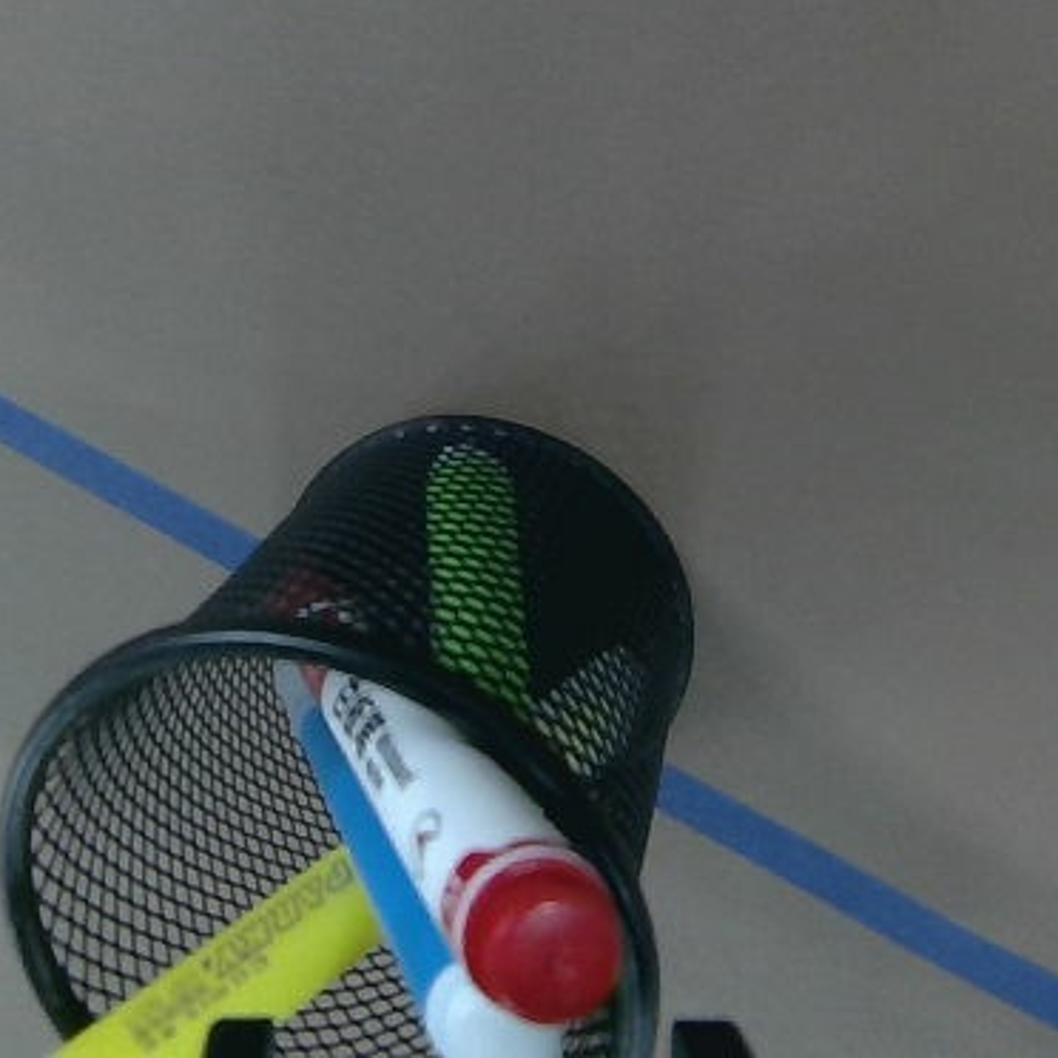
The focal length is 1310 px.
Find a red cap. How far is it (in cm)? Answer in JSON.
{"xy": [538, 922], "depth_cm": 11.9}
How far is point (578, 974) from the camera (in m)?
0.12
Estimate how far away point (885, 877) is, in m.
0.24
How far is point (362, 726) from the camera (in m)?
0.17
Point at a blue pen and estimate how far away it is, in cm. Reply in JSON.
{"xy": [450, 1016], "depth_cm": 13.4}
